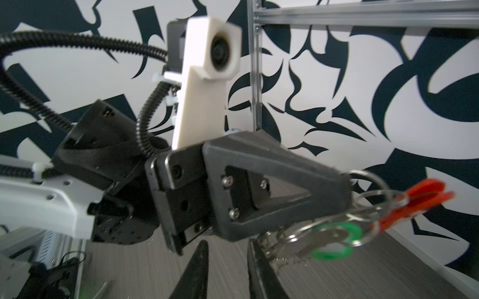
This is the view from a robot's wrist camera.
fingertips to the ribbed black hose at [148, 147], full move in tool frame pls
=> left: 67 mm, up: 25 mm, forward: 70 mm
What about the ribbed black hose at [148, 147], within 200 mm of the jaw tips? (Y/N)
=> Y
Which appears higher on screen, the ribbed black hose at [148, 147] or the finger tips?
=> the ribbed black hose at [148, 147]
